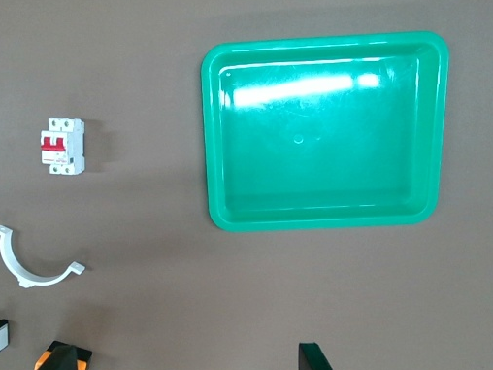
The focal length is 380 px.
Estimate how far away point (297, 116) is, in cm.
54.6
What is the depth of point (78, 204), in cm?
59.0
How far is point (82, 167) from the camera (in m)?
0.563
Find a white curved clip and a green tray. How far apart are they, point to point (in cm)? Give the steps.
White curved clip: pixel (28, 280), depth ≈ 60.3 cm
Green tray: pixel (323, 127), depth ≈ 54.8 cm
Difference in the image plane ≈ 51.5 cm
Depth difference = 60.3 - 54.8 = 5.5 cm
Distance = √(difference in the image plane² + depth difference²) = √(51.5² + 5.5²) = 51.8 cm
